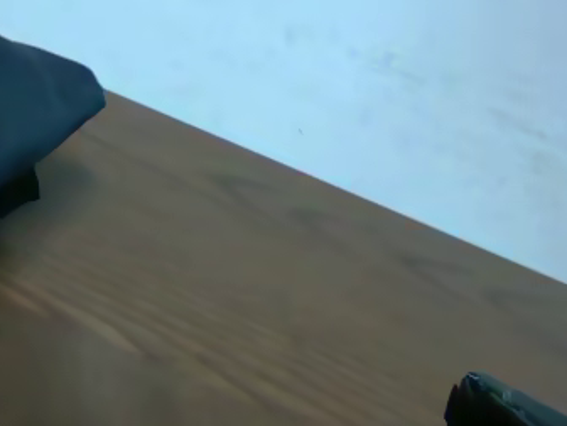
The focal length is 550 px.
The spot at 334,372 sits thirty-eight centimetres from the camera.
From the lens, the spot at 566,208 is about sixty-four centimetres away.
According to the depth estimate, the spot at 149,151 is fifty-two centimetres from the camera.
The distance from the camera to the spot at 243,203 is fifty-two centimetres.
